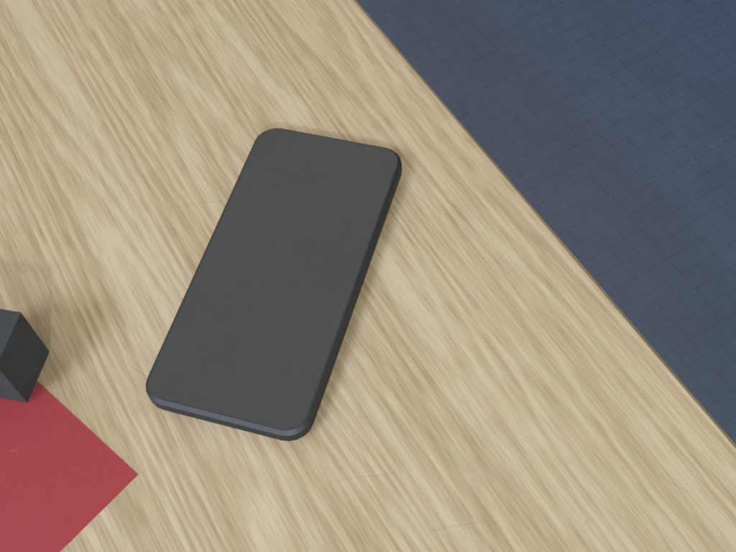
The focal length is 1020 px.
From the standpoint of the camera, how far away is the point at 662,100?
1494 millimetres

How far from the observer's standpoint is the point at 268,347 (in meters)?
0.407

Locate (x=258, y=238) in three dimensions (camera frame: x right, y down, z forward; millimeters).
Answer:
(-47, -16, 435)

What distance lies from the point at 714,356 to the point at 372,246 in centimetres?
95.1

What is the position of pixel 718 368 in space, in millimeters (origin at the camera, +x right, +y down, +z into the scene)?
(434, 114, 1261)

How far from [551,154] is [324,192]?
1.060 metres

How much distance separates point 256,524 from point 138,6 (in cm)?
28.9

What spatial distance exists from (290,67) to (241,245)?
0.110m

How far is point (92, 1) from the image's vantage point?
53.4 cm

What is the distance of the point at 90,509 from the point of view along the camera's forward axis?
0.385 meters

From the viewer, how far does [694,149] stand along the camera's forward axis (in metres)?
1.443

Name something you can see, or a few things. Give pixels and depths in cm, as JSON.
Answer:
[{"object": "phone", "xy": [277, 285], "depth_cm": 42.2}]

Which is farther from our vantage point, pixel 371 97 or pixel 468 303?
pixel 371 97

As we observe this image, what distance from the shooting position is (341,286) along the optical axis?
419mm

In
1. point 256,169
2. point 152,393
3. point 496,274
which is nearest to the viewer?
point 152,393

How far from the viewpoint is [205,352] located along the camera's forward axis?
40.8 centimetres

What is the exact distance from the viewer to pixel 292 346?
1.332ft

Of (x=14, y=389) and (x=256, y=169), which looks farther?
(x=256, y=169)
